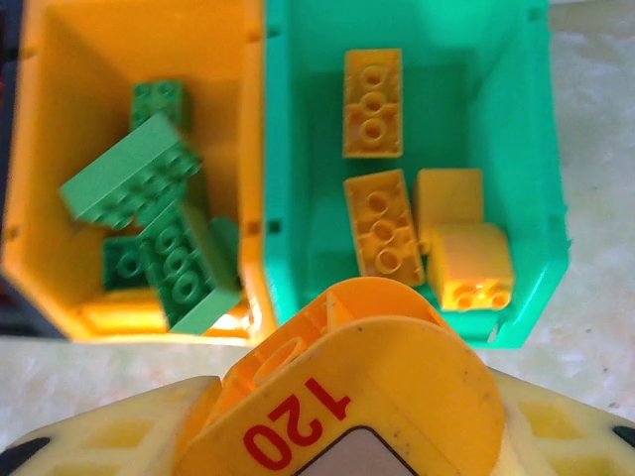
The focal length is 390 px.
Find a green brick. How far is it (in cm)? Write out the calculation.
Location: (151, 163)
Edges: (83, 220), (185, 141)
Size in pixels = √((185 - 83)² + (220 - 141)²) = 129 px
True size ≈ 6.4 cm
Depth = focal length × true size / size in pixels = 390 × 6.4 / 129 = 19.3 cm
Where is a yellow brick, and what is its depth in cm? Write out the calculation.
Location: (373, 118)
Edges: (344, 103), (401, 103)
Size in pixels = 401 - 344 = 57 px
True size ≈ 3.2 cm
Depth = focal length × true size / size in pixels = 390 × 3.2 / 57 = 21.9 cm
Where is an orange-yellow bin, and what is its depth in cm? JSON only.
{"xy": [86, 49], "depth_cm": 21.4}
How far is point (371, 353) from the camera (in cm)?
6.0
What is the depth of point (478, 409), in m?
0.06
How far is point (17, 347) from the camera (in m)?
0.26
